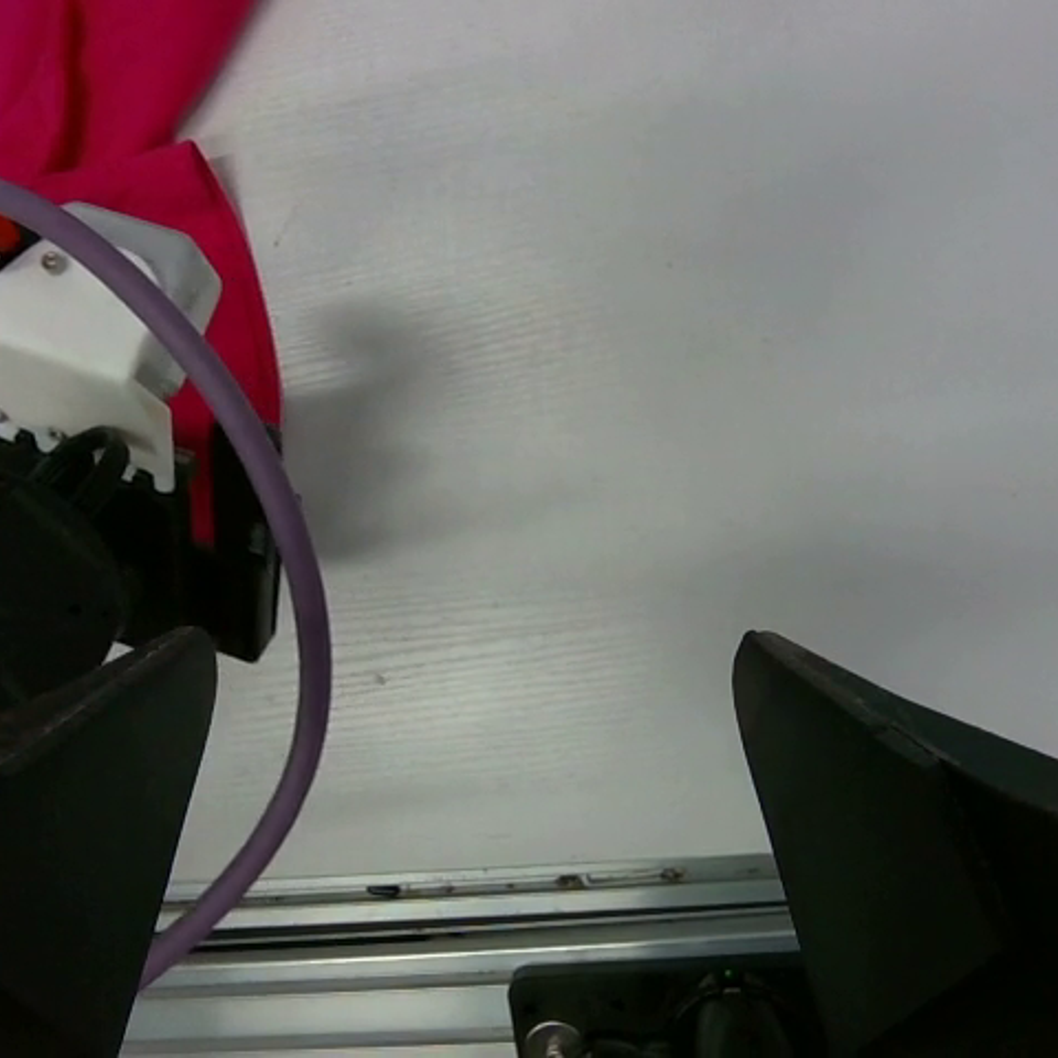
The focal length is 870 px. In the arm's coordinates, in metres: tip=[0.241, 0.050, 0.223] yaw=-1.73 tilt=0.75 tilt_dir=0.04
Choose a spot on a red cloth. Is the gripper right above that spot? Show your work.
Red cloth: at (65, 98)
Going straight down, the gripper lands at: (560, 500)
Gap right in the picture ≈ -0.212 m
Gap up in the picture ≈ 0.170 m
Picture right, in the arm's axes = (cos(yaw), sin(yaw)) = (cos(-1.73), sin(-1.73)) = (-0.159, -0.987)
Picture up, in the arm's axes = (-sin(yaw), cos(yaw)) = (0.987, -0.159)
Move = gap right × picture right + gap up × picture up = -0.212 × (-0.159, -0.987) + 0.170 × (0.987, -0.159) = (0.201, 0.182) m
New position = tip + move = (0.241, 0.050) + (0.201, 0.182) = (0.442, 0.232) m
Length of the move = √(0.201² + 0.182²) = 0.271 m
Lined up (within 0.02 m)? 0.271 ≥ 0.02, so no
